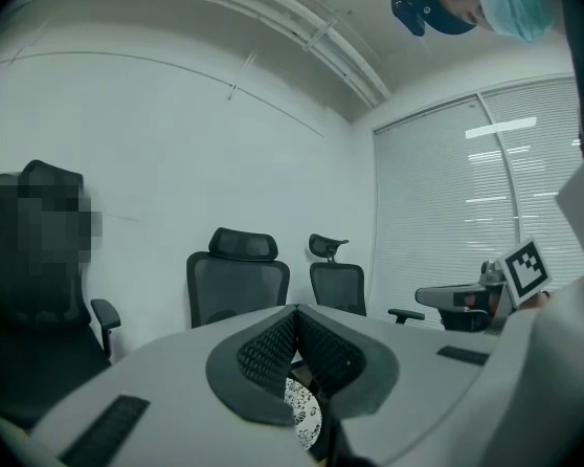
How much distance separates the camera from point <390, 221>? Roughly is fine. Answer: The depth of point <390, 221> is 1.17 metres.
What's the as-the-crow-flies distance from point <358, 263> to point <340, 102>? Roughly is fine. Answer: Point <358, 263> and point <340, 102> sit about 1.87 metres from each other.
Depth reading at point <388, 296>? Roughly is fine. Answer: Measured from the camera, point <388, 296> is 1.09 metres away.
